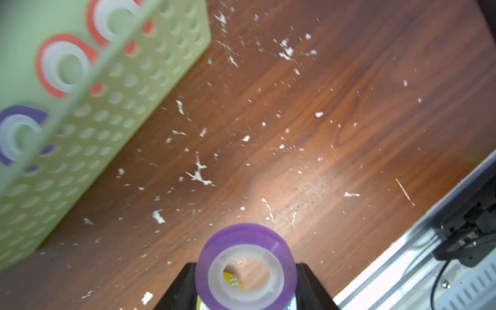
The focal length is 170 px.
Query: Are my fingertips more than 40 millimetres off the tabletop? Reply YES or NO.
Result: YES
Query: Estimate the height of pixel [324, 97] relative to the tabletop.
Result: approximately 0 millimetres
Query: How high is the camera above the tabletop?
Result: approximately 181 millimetres
